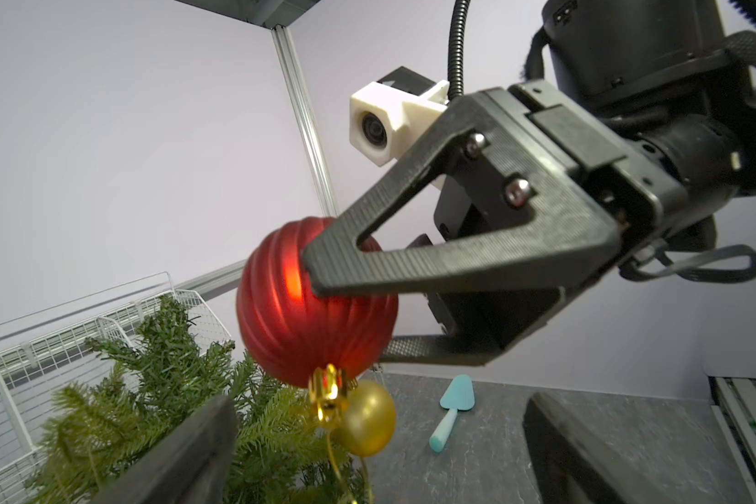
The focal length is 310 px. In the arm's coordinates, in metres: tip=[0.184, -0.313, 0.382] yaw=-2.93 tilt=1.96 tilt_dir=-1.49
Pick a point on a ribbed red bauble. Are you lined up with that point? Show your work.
Ribbed red bauble: pixel (303, 331)
Going straight down, the gripper lands at: (373, 411)
Error right in the image ≈ -0.012 m
Error up in the image ≈ -0.004 m
Image right, in the arm's axes = (cos(yaw), sin(yaw)) = (cos(-2.93), sin(-2.93)) = (-0.978, -0.210)
Image up, in the arm's axes = (-sin(yaw), cos(yaw)) = (0.210, -0.978)
Move = error right × image right + error up × image up = -0.012 × (-0.978, -0.210) + (-0.004) × (0.210, -0.978) = (0.011, 0.006) m
Goal = tip + move = (0.184, -0.313) + (0.011, 0.006) = (0.195, -0.307) m
Length of the move = √(0.011² + 0.006²) = 0.013 m
Lined up (within 0.02 m)? 0.013 < 0.02, so yes
